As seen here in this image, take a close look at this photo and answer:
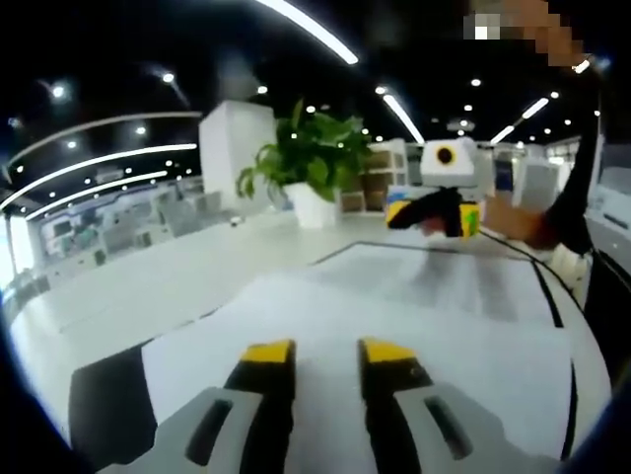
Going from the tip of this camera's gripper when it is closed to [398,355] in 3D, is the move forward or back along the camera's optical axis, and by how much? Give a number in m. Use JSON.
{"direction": "back", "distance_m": 0.039}

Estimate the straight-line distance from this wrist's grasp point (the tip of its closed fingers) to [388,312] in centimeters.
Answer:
7.5

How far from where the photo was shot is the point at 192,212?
6.148 ft

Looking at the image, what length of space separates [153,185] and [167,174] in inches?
17.76

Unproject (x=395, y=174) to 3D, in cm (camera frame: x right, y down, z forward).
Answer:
(22.5, -21.2, 60.6)

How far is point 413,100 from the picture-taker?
10.364 ft

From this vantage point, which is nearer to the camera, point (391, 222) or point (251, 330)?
point (251, 330)

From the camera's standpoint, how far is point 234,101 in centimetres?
257.8

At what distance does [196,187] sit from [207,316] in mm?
5694

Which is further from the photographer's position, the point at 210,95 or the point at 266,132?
the point at 266,132

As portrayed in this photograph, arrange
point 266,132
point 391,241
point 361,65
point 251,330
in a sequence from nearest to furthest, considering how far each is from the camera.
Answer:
point 251,330
point 391,241
point 361,65
point 266,132

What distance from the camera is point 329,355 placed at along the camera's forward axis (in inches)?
5.10

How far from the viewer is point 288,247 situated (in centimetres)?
42.0

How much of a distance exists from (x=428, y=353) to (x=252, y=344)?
5.15 inches

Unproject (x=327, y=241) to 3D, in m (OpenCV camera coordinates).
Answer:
(0.008, -0.002, 0.423)

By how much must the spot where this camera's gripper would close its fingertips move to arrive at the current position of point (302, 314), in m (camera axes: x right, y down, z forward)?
(-0.017, 0.016, 0.060)

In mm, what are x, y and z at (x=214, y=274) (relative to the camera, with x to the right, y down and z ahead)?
(-181, 52, 311)

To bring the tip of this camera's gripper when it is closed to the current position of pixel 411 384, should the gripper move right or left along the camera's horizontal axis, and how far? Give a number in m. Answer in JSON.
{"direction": "right", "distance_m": 0.037}

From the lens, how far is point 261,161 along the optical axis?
52.9 centimetres

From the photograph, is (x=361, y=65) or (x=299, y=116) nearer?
(x=299, y=116)

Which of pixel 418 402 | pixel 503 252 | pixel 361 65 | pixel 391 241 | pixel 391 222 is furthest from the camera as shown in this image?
pixel 361 65

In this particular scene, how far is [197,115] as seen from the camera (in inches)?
108.92

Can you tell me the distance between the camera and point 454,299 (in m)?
0.166

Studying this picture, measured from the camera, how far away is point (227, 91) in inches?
97.56

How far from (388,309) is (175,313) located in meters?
0.234

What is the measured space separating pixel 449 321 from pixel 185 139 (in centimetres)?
500.1

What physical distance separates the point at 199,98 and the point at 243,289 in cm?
376.7
